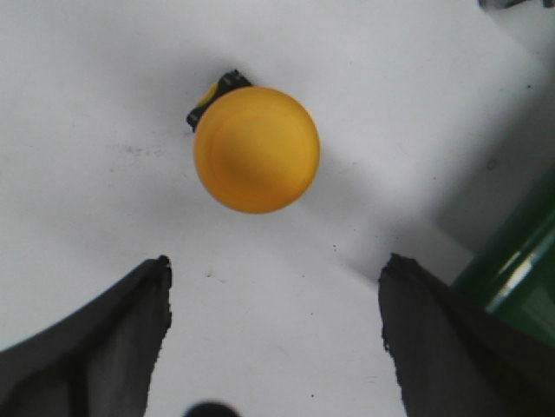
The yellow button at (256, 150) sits 12 cm from the camera.
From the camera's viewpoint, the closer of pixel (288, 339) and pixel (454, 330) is pixel (454, 330).
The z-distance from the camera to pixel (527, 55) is 21 cm.
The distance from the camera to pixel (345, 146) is 21 cm.
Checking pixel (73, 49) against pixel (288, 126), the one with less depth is pixel (288, 126).
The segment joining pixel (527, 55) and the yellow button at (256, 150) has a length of 16 cm.
